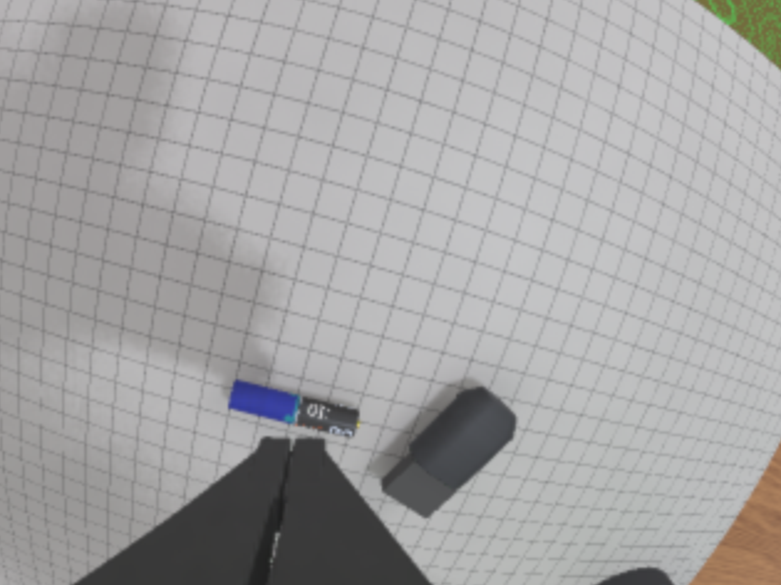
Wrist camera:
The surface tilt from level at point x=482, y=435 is 1 degree.
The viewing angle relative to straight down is 16 degrees.
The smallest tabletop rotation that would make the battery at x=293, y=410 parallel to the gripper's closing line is 15 degrees.
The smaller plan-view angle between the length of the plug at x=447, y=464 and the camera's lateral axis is 48 degrees.
